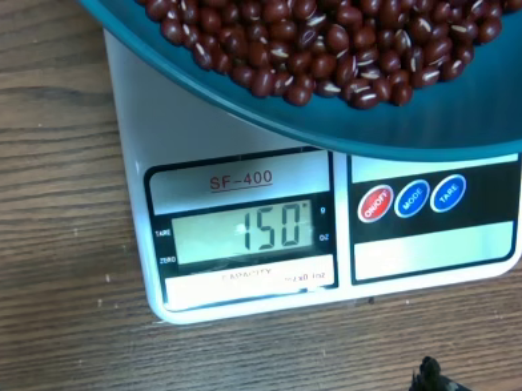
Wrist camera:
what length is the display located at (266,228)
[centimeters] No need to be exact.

5 centimetres, roughly.

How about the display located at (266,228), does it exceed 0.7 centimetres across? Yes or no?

yes

